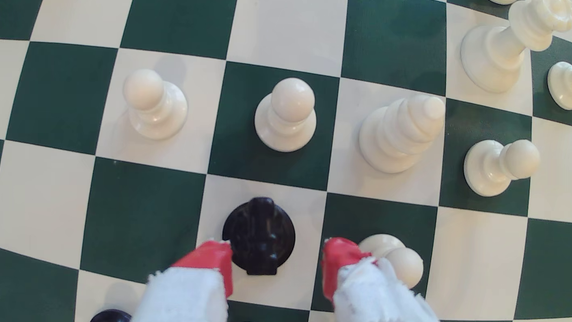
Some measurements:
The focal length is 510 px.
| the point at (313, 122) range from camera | 15.0 centimeters. |
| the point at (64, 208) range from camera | 14.6 centimeters. |
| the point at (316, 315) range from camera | 14.7 centimeters. |
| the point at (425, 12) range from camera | 16.4 centimeters. |
